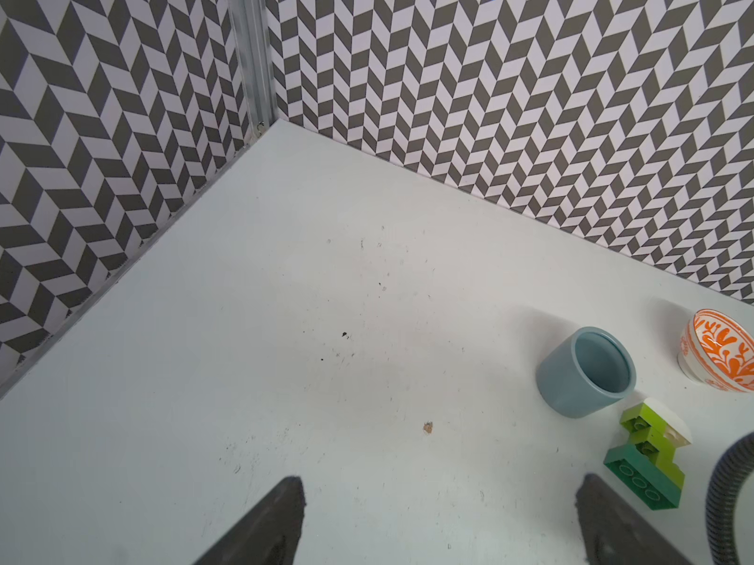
> Where's the grey-blue cup relative to the claw, left or right?
Compared with the jaws, the grey-blue cup is off to the right.
> What is the projected distance from the fingertips to the grey-blue cup along the approach direction?
The gripper's remaining advance to be level with the grey-blue cup is 18.8 centimetres.
